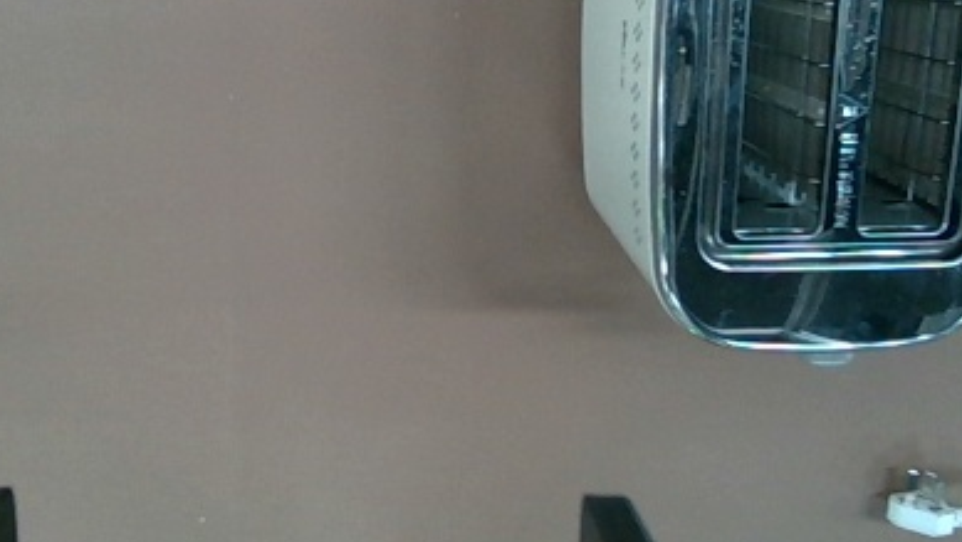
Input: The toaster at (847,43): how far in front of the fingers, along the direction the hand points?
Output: 229 mm
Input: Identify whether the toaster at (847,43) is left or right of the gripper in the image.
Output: right
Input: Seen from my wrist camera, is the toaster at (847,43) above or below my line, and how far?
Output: up: 84 mm
